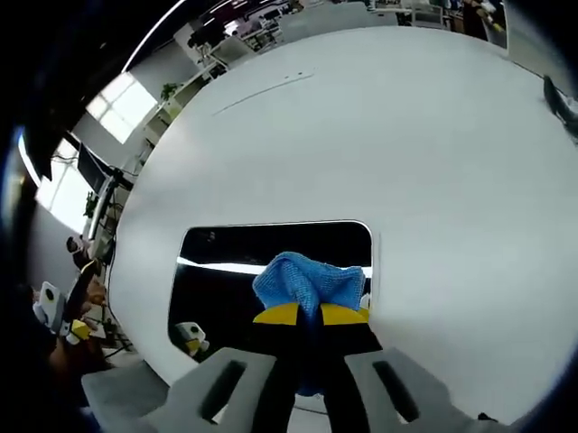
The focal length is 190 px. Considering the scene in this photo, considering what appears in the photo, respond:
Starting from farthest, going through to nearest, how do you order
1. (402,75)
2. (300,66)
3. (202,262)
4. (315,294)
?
(300,66)
(402,75)
(202,262)
(315,294)

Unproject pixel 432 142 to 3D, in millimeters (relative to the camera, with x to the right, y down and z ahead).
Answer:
(137, -80, 149)

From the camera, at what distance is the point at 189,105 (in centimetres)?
74.2

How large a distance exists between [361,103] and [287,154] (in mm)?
128

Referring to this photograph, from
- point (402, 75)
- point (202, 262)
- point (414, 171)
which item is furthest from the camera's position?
point (402, 75)

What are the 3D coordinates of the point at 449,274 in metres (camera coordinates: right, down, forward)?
(0.107, 0.039, 0.101)

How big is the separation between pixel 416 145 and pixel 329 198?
10.9 cm

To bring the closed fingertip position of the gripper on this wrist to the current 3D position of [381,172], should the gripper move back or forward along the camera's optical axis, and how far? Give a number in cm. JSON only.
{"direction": "forward", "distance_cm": 3.1}

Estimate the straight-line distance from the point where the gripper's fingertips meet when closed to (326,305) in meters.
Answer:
0.027

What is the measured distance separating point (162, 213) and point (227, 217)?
20.2cm

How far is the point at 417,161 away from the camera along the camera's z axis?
14.8 centimetres

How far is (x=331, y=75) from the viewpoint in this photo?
0.939ft

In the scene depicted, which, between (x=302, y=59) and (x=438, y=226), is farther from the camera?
(x=302, y=59)

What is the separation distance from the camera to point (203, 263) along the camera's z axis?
0.188 m

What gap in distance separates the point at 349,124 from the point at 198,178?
0.824 feet

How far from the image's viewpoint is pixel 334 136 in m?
0.202

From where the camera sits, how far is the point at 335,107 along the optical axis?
229 millimetres

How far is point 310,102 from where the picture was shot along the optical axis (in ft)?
0.849

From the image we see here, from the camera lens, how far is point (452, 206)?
11.8 centimetres

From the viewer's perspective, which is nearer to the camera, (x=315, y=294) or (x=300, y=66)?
(x=315, y=294)

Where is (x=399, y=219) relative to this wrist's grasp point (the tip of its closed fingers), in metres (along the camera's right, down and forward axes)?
(0.067, -0.055, 0.007)

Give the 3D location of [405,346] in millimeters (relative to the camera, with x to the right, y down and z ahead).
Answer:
(72, 86, 92)

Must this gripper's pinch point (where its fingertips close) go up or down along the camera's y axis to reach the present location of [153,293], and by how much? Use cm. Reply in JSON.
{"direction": "down", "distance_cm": 6.1}

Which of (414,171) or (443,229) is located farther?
(414,171)

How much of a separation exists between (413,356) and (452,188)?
138mm

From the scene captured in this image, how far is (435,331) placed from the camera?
8.8cm
